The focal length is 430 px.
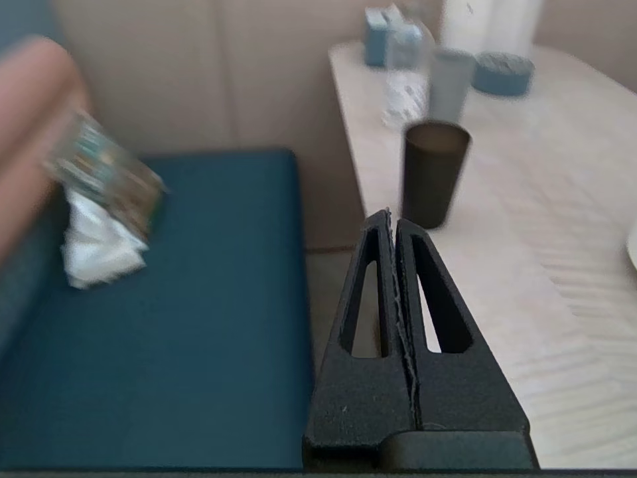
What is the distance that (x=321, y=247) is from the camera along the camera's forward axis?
1639 mm

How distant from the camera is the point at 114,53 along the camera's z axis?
1.13m

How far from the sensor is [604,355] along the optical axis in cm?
37.9

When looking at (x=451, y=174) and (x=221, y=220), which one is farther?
(x=221, y=220)

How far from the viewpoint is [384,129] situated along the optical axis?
2.445 ft

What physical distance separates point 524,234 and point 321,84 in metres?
0.87

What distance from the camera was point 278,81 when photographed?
3.996 ft

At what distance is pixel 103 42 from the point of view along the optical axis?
1.11 metres

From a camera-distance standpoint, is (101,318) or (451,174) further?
(101,318)

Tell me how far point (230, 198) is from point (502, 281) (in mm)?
765

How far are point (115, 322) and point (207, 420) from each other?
26.9cm

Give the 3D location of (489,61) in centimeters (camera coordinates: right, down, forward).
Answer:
(35.8, -37.1, 88.3)

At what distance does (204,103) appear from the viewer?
124.1cm

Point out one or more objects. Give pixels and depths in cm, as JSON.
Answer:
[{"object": "cup", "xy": [433, 172], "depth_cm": 46.7}]

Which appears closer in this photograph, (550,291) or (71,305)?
(550,291)

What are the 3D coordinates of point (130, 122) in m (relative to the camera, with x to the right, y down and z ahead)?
(-0.521, -0.326, 1.256)

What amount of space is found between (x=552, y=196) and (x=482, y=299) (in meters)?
0.25

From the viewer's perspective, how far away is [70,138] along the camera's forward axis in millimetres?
885
